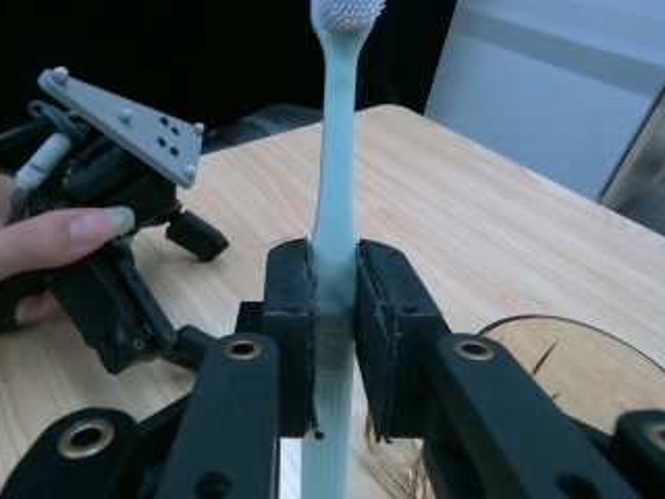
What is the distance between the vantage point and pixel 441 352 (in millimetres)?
71

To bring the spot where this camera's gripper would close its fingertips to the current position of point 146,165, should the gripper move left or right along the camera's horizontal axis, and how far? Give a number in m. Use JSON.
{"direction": "left", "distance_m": 0.085}

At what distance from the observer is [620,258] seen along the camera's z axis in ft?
1.27

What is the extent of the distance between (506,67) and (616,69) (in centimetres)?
31.3

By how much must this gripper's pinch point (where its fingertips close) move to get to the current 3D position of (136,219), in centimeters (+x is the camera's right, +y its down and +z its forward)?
(-9.5, -2.1, 9.9)

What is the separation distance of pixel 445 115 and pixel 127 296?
5.494 feet

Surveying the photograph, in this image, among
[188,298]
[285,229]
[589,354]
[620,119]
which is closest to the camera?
[589,354]

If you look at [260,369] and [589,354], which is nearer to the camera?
[260,369]

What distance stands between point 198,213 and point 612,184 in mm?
1452

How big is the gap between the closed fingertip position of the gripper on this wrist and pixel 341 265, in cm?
1.3

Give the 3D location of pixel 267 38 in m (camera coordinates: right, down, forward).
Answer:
(-0.225, -0.720, 1.522)

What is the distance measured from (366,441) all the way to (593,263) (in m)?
0.25

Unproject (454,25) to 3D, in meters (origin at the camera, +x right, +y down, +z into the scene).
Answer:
(0.413, -0.768, 1.584)

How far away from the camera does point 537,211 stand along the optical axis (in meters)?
0.43

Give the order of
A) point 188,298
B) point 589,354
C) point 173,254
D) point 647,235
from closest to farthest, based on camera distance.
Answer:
point 589,354 → point 188,298 → point 173,254 → point 647,235

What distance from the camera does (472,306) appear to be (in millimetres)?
324

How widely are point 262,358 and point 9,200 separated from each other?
0.21 m

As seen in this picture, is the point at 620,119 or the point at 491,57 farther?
the point at 491,57

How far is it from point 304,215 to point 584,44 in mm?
1331

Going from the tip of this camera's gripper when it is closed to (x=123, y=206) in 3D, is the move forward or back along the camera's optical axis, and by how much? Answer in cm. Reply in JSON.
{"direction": "forward", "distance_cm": 9.2}

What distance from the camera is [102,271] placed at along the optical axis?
207mm

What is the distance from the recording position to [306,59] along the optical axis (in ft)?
5.59

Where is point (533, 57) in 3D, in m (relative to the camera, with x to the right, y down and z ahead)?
(0.616, -0.595, 1.446)

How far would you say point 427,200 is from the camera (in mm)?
424

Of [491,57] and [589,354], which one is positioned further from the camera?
[491,57]

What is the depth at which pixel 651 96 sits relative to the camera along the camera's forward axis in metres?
1.29

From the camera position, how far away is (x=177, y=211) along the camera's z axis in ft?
0.99
